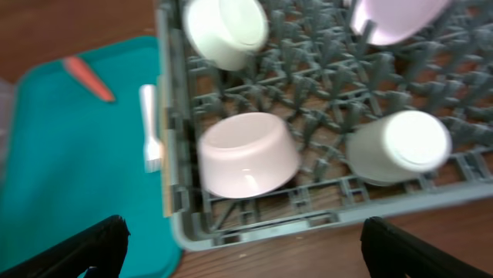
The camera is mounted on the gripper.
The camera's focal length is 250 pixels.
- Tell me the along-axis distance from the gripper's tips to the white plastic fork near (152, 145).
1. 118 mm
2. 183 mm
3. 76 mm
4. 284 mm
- 4. 284 mm
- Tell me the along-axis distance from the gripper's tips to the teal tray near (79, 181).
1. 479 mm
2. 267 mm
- 2. 267 mm
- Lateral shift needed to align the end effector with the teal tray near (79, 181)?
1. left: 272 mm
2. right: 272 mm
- 1. left: 272 mm
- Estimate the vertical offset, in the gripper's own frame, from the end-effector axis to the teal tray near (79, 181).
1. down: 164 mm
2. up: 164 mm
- 1. down: 164 mm
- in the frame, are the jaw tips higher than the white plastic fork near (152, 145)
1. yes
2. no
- 2. no
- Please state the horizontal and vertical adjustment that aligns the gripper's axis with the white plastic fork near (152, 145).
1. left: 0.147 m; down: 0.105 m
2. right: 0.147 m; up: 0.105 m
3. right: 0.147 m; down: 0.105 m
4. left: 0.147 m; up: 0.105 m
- 1. left: 0.147 m; down: 0.105 m
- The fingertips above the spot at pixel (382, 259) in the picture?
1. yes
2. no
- 1. yes
